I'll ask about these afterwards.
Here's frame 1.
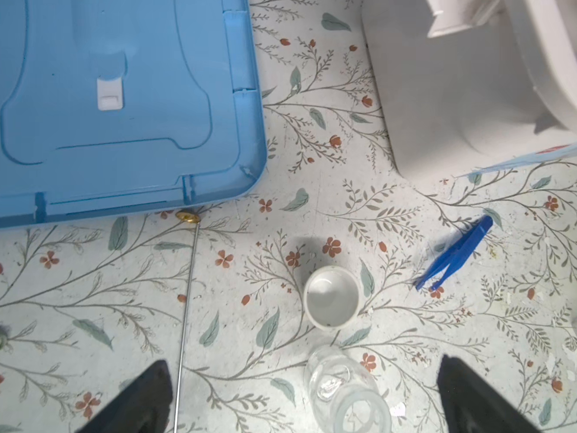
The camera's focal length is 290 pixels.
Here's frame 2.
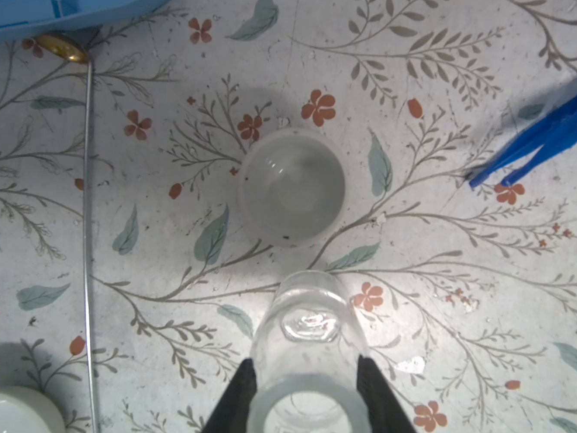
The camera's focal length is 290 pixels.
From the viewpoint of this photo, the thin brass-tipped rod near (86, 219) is 159mm away.
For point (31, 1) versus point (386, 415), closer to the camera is point (386, 415).
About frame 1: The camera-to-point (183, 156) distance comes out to 249mm.
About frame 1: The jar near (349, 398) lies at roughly 169mm from the camera.
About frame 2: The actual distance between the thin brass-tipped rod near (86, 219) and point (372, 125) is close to 155mm.
